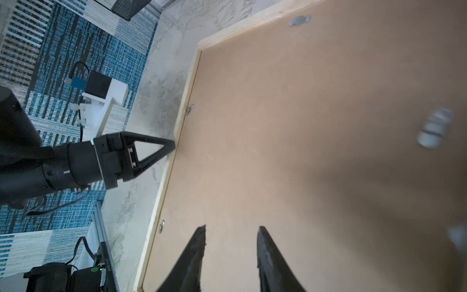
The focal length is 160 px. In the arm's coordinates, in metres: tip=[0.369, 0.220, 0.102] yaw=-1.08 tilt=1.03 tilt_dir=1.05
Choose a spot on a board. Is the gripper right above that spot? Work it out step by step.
Board: at (303, 151)
Going straight down, the gripper lands at: (288, 225)
Offset right in the image: about 0.023 m
Offset up in the image: about 0.062 m
Image right, in the arm's axes = (cos(yaw), sin(yaw)) = (cos(-1.08), sin(-1.08)) = (0.471, -0.882)
Image up, in the arm's axes = (-sin(yaw), cos(yaw)) = (0.882, 0.471)
Move = offset right * image right + offset up * image up = 0.023 * (0.471, -0.882) + 0.062 * (0.882, 0.471) = (0.066, 0.009) m
Goal = tip + move = (0.369, 0.220) + (0.066, 0.009) = (0.435, 0.229) m
Length of the move = sqrt(0.066^2 + 0.009^2) = 0.067 m
Lined up (within 0.02 m)? 0.067 >= 0.02, so no
